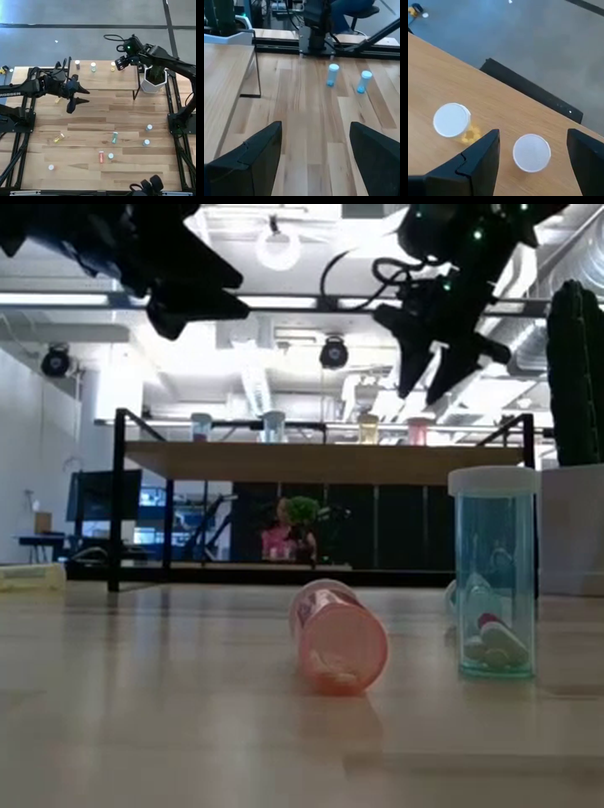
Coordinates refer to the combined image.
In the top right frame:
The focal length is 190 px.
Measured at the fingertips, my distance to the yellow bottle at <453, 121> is 0.064 m.
